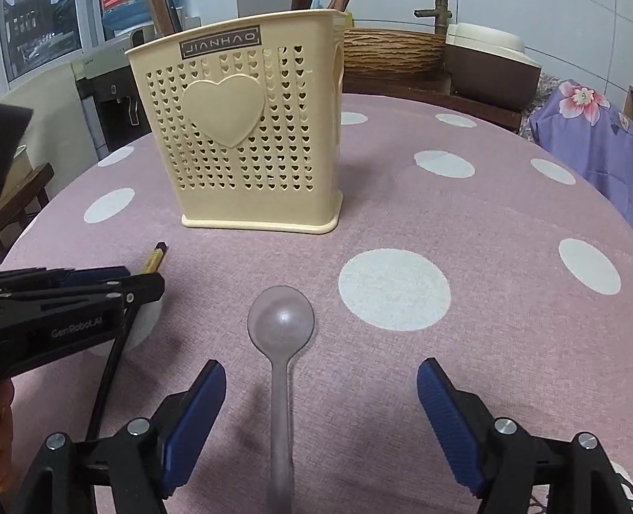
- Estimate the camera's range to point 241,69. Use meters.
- approx. 0.158 m
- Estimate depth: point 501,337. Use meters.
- approx. 0.156 m
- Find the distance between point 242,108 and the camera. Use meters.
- approx. 0.175 m
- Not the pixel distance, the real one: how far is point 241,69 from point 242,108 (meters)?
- approx. 0.026 m
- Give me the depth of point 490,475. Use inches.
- approx. 2.1 in
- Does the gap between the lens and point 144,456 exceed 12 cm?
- no
